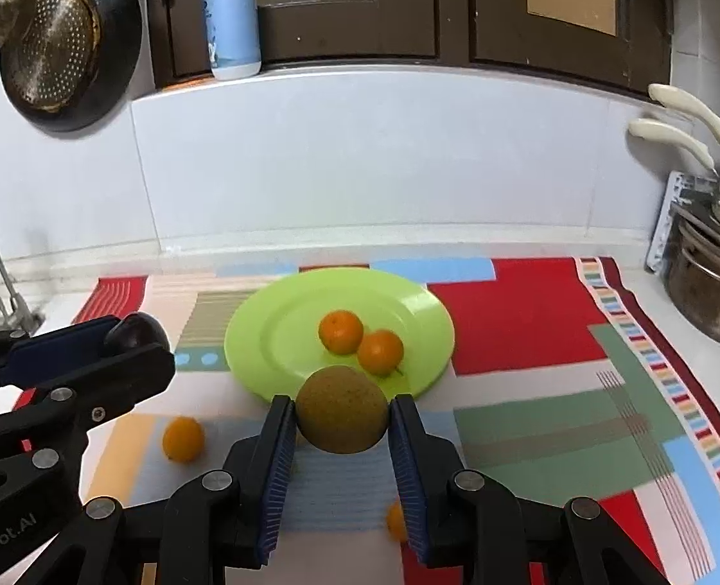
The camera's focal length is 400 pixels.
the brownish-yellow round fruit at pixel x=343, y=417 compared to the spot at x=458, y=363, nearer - the brownish-yellow round fruit at pixel x=343, y=417
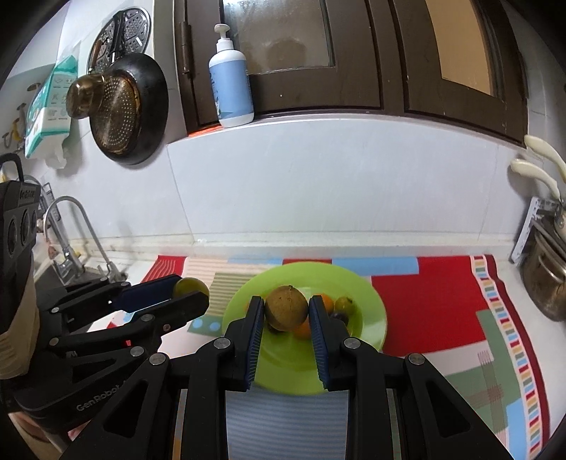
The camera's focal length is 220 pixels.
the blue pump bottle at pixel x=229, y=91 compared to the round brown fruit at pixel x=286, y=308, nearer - the round brown fruit
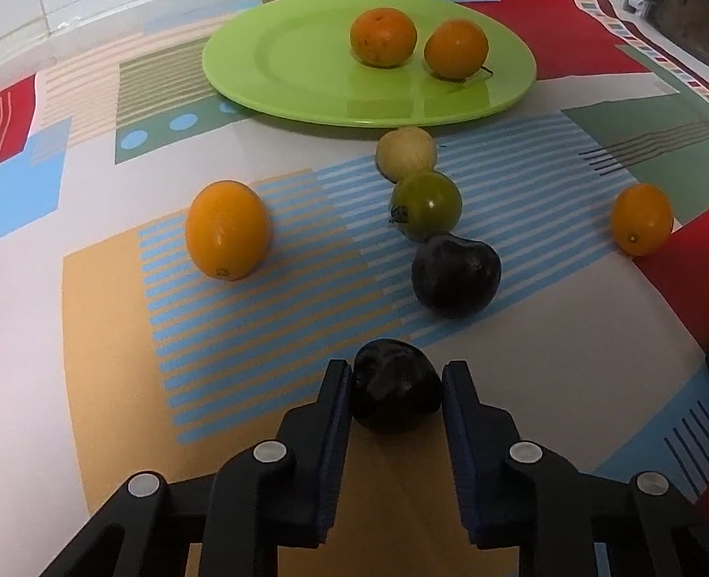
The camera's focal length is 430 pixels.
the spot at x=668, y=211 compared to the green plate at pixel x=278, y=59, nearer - the spot at x=668, y=211
